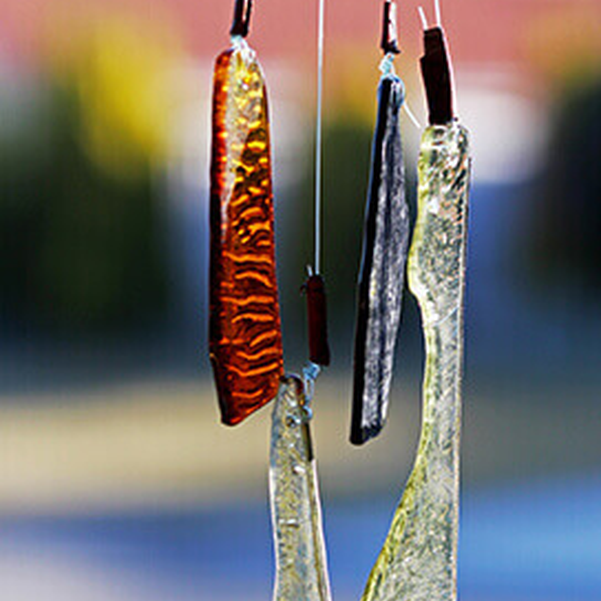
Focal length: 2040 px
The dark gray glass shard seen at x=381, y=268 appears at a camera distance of 41.2 centimeters.
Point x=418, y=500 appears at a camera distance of 43.2 centimeters.
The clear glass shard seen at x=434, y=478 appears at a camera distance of 43.2 centimeters.
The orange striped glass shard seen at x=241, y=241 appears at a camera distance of 41.0 centimeters.
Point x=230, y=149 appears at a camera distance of 40.3 centimeters.
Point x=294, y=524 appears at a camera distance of 42.1 centimeters.
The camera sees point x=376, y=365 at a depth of 41.4 centimeters.
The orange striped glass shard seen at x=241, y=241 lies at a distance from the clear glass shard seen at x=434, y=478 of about 6.5 centimeters.
